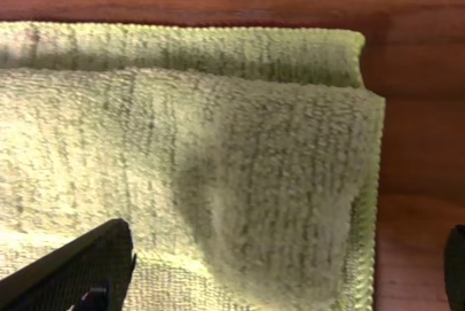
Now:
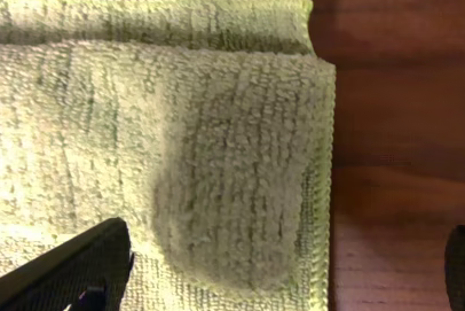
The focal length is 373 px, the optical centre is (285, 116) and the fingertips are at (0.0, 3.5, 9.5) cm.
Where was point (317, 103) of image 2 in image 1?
[368, 136]
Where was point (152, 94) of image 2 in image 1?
[211, 122]
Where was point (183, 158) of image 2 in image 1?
[240, 185]
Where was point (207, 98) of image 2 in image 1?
[264, 128]
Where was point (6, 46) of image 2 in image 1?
[76, 72]
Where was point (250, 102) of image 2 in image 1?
[305, 134]
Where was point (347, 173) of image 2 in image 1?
[391, 202]
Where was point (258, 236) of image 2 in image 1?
[309, 262]
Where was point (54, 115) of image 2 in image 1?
[118, 138]
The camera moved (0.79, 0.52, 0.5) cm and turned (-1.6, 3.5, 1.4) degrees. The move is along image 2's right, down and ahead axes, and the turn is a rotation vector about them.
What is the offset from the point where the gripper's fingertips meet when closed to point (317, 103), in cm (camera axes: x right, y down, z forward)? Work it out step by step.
Same point in image 1: (368, 136)
Lens distortion: small
With the camera's turn undone = (368, 136) rotated by (1.6, -3.5, -1.4) degrees = (345, 124)
Parallax in x = 345 - 317 = 28 px
Pixels from centre = 345 - 285 = 60 px
Depth = (focal length × move right - pixels from centre × move ahead) / parallax = (373 × 0.79 - 60 × 0.5) / 28 = (294.67 - 30) / 28 = 264.67 / 28 = 9.5 cm
Right of the camera = (x - centre x) × depth / focal length = (317 - 285) × 9.5 / 373 = 0.8 cm
Down from the camera = (y - centre y) × depth / focal length = (103 - 116) × 9.5 / 373 = -0.3 cm
From the fingertips = (right, down, depth) - fingertips = (0.8, -0.3, 9.5) - (0.0, 3.5, 9.5) = (0.8, -3.8, 0.0) cm
Between the fingers? no
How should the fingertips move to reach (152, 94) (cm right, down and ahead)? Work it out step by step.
Same point in image 1: (211, 122)
Lens distortion: small
With the camera's turn undone = (211, 122) rotated by (1.6, -3.5, -1.4) degrees = (187, 114)
Parallax in x = 187 - 152 = 35 px
Pixels from centre = 187 - 285 = -98 px
Depth = (focal length × move right - pixels from centre × move ahead) / parallax = (373 × 0.79 - (-98) × 0.5) / 35 = (294.67 - (-49)) / 35 = 343.67 / 35 = 9.8 cm
Right of the camera = (x - centre x) × depth / focal length = (152 - 285) × 9.8 / 373 = -3.5 cm
Down from the camera = (y - centre y) × depth / focal length = (94 - 116) × 9.8 / 373 = -0.6 cm
From the fingertips = (right, down, depth) - fingertips = (-3.5, -0.6, 9.8) - (0.0, 3.5, 9.5) = (-3.5, -4.1, 0.3) cm
Between the fingers? no
